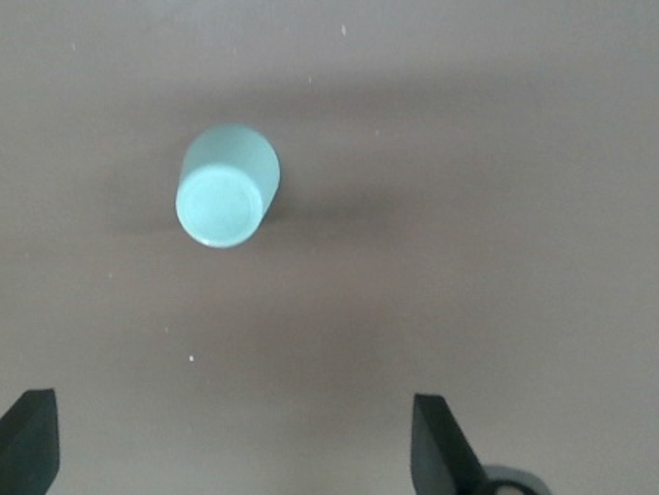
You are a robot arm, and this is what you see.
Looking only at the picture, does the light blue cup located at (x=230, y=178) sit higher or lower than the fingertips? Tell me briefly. The light blue cup located at (x=230, y=178) is higher in the picture.
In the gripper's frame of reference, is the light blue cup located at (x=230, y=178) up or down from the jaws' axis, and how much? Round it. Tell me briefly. 0.04 m up in the tool frame.
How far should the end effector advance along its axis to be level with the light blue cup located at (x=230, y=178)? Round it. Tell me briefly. Estimated 0.22 m.
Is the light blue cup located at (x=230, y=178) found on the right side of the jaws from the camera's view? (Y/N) N
